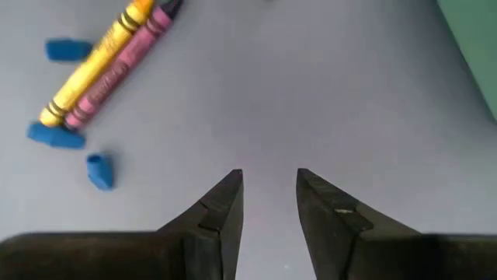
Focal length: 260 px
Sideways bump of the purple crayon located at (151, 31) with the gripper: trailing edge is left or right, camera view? right
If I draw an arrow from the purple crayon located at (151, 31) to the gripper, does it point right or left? right
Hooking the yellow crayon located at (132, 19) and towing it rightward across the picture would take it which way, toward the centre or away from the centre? toward the centre
